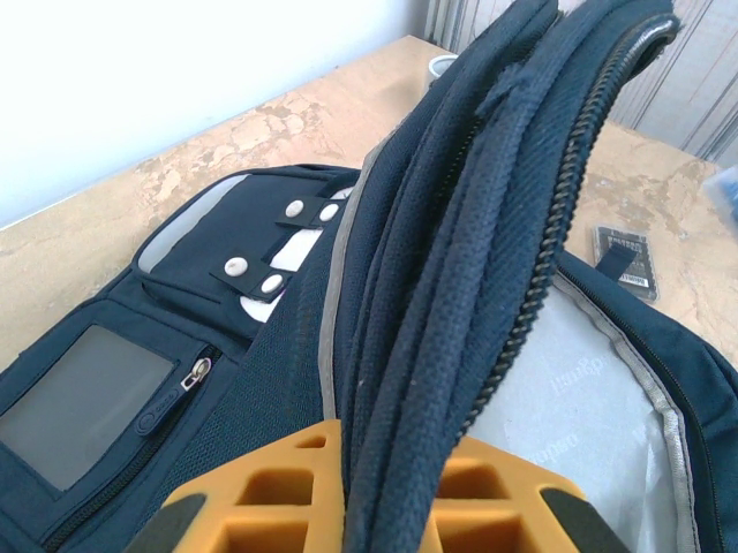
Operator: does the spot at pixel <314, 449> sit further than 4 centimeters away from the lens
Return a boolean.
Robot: True
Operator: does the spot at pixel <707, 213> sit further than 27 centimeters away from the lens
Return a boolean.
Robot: True
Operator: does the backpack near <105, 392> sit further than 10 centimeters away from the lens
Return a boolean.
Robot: True
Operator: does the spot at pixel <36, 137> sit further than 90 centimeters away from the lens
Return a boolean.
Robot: False
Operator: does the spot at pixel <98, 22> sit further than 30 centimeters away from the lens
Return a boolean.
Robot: True
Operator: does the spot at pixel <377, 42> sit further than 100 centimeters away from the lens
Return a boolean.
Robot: False
